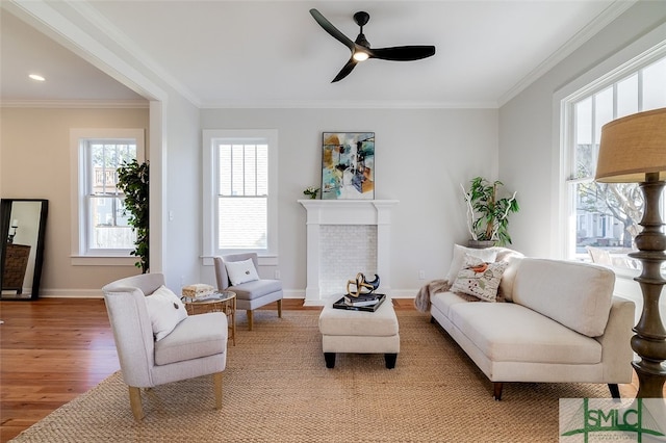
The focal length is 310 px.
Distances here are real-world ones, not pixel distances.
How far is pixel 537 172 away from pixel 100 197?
5721 mm

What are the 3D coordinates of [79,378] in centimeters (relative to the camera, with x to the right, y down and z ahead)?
(-189, 117, 228)

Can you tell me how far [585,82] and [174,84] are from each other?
169 inches

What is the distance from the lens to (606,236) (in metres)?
2.62

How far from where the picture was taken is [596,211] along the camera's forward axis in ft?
8.95

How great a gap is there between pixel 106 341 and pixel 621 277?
4510 millimetres

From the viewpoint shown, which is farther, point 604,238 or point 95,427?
point 604,238

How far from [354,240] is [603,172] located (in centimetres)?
315

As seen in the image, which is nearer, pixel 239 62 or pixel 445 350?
pixel 445 350

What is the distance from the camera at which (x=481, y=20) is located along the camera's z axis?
251 cm

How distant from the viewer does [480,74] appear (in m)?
3.51

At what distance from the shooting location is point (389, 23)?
8.43ft

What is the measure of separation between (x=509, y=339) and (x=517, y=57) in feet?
9.27

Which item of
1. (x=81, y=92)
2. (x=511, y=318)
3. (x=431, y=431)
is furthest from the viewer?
(x=81, y=92)

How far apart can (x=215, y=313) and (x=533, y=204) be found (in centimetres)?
355

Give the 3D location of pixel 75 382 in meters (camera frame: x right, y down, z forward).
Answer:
(-1.87, 1.17, 2.22)

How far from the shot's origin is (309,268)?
14.2 feet

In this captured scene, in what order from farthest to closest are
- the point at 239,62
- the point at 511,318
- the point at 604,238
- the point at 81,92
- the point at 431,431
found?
1. the point at 81,92
2. the point at 239,62
3. the point at 604,238
4. the point at 511,318
5. the point at 431,431

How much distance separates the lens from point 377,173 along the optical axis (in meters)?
4.41

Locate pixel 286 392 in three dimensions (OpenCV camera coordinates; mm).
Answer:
(-310, 1148, 2053)

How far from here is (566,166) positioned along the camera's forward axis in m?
3.04

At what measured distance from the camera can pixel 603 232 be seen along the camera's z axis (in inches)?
104

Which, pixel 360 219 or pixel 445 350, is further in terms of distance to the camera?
pixel 360 219
